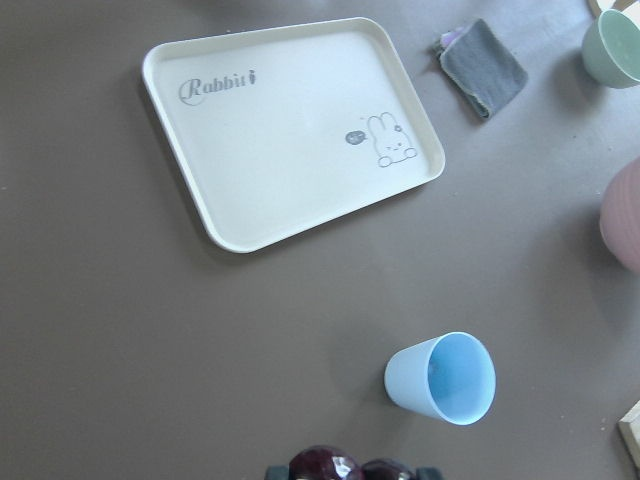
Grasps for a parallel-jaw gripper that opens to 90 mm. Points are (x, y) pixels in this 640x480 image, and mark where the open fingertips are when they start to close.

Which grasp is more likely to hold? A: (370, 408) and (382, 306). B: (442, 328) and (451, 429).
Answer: B

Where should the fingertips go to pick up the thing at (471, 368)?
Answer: [[437, 328], [446, 430]]

